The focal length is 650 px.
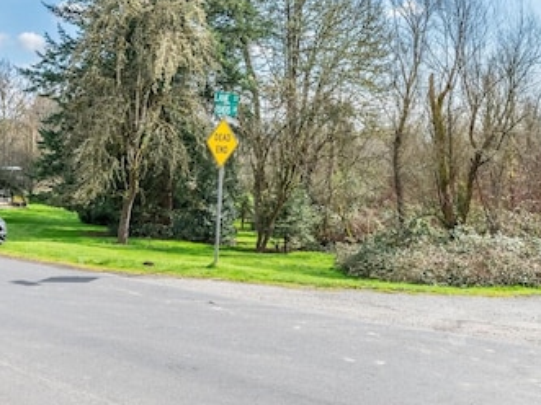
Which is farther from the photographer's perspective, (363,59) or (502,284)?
(363,59)

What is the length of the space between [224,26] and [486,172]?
496 inches

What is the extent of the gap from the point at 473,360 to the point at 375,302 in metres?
4.30

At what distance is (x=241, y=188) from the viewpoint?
25437 mm

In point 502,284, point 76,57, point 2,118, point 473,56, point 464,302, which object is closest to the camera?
point 464,302

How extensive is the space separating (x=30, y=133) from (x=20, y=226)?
28.5m

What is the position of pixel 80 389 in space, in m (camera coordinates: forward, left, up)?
(6.12, 1.72, -1.69)

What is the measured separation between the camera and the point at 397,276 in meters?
15.0

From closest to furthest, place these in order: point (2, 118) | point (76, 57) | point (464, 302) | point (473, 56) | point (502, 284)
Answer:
1. point (464, 302)
2. point (502, 284)
3. point (473, 56)
4. point (76, 57)
5. point (2, 118)

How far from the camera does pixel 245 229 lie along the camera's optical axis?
32.8 meters

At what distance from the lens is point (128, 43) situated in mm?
21446

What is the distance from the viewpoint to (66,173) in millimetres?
26046

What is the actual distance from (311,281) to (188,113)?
1063 centimetres

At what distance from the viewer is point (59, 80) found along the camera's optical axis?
1072 inches

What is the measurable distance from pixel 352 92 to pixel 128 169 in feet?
26.7

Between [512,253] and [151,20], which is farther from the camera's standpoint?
[151,20]

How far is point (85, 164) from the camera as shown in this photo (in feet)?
69.6

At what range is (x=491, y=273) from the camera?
14313mm

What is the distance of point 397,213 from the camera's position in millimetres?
20131

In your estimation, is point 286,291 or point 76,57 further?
point 76,57

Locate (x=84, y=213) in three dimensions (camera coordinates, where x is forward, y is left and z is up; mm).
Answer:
(29683, 8388, -440)

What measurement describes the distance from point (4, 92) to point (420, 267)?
59.8 metres

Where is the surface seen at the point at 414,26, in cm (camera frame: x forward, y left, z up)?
(2031, -464, 567)
